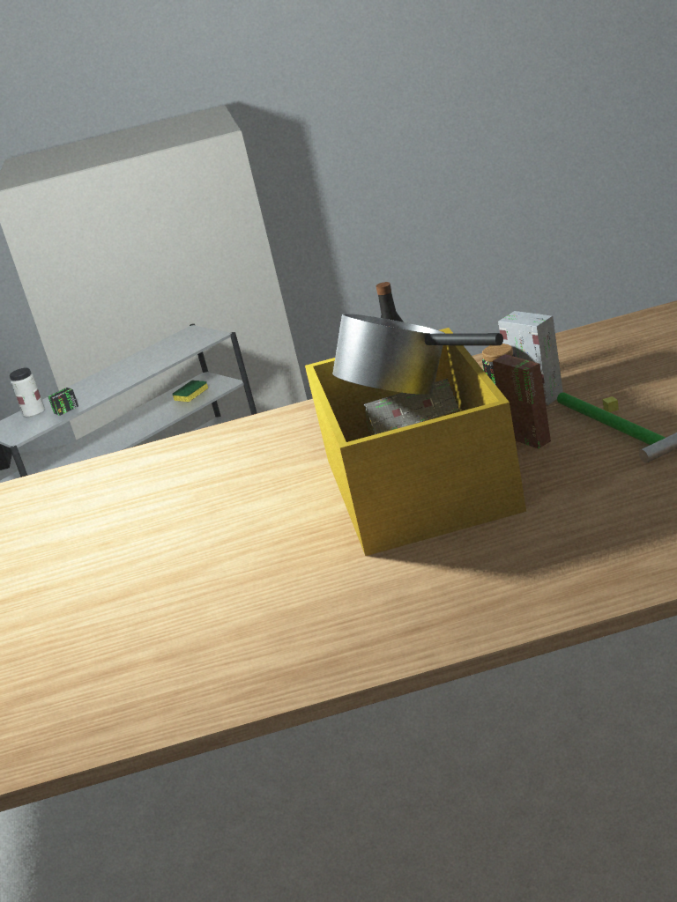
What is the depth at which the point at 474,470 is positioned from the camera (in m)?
2.016

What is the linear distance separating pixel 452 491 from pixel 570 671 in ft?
4.188

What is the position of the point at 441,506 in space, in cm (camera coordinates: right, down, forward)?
(18.1, 9.7, 203.4)

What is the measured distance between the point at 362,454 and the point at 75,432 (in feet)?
7.582

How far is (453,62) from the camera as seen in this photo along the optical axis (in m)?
4.410

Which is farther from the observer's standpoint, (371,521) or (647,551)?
(371,521)

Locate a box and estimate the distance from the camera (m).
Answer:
(524,398), 2.232 m

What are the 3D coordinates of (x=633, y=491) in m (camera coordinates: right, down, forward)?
(0.524, 0.071, 2.056)

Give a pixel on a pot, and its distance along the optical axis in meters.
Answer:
(396, 352), 2.106 meters

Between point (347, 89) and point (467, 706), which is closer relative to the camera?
point (467, 706)

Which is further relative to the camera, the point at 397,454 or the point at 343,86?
the point at 343,86

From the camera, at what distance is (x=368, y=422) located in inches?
90.40

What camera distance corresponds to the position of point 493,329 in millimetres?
4902

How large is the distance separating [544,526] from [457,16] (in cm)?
291.5

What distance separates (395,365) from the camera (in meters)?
2.111

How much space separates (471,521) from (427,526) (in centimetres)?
8.1

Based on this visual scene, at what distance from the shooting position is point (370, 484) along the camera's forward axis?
1991mm

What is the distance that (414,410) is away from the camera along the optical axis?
7.336 ft

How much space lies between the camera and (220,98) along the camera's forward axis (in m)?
4.485
